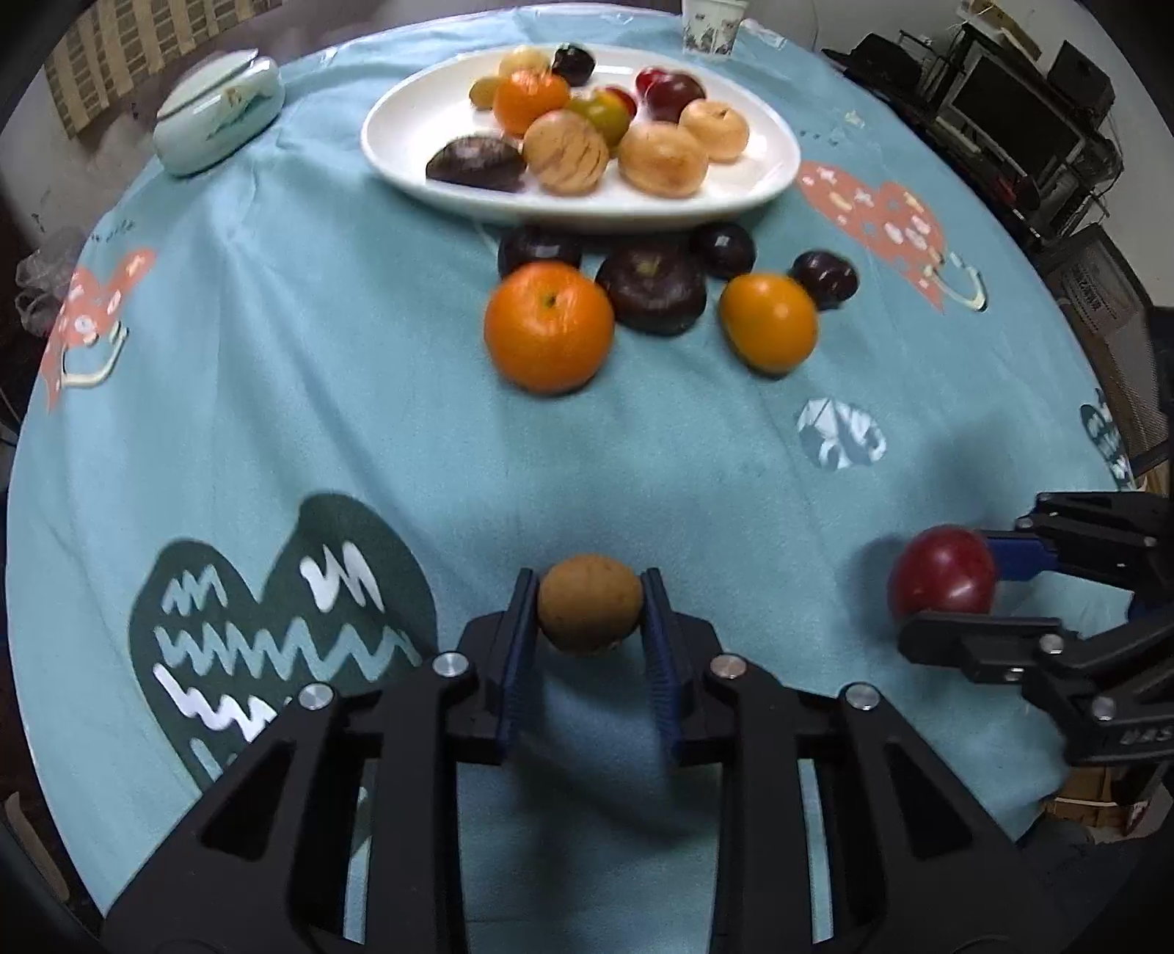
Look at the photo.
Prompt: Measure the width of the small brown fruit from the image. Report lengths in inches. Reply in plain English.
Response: Side to side, the width of the small brown fruit is about 1.1 inches.

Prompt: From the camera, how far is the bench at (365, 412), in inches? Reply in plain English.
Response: Judging by eye, the bench is 5.9 inches from the camera.

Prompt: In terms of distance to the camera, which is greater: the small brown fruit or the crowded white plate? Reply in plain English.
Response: Comparing the small brown fruit with the crowded white plate, the object at greater depth is the crowded white plate.

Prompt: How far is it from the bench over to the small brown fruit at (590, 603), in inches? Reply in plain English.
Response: distance from the bench to the small brown fruit is roughly 4.2 inches

